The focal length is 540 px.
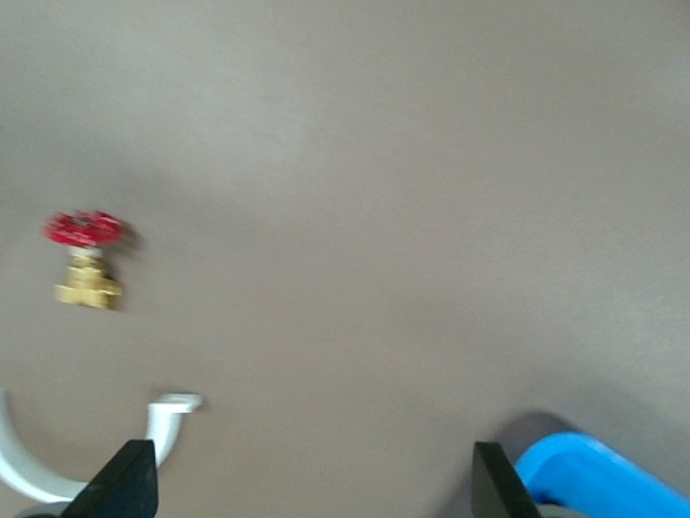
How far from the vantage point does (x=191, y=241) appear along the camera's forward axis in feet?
1.41

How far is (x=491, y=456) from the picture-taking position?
0.440 feet

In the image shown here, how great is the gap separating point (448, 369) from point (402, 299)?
6.6cm

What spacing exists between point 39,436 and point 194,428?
13.8cm

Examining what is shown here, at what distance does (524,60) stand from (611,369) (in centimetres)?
24.4

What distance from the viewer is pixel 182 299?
0.43m

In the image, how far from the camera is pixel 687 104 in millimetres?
391

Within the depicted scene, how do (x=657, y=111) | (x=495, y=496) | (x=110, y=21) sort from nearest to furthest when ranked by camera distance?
(x=495, y=496)
(x=657, y=111)
(x=110, y=21)

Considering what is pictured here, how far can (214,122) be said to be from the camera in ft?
1.38

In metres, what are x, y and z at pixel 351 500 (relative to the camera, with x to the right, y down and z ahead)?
(0.005, 0.199, 0.437)

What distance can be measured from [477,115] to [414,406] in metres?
0.23

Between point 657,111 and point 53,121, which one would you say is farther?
point 53,121

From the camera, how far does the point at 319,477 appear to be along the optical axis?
437 mm

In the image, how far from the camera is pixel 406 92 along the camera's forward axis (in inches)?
16.02

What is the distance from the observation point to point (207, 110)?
420 millimetres

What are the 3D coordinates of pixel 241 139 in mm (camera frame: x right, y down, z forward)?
(-80, -93, 420)

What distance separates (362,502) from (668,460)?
24.4 cm

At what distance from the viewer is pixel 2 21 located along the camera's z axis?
1.401ft

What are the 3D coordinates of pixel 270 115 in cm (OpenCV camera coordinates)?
(-5.7, -11.1, 41.6)

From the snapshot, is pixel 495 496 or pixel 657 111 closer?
pixel 495 496

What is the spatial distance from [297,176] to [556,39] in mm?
217

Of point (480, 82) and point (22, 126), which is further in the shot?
point (22, 126)

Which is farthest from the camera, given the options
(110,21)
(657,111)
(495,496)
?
(110,21)
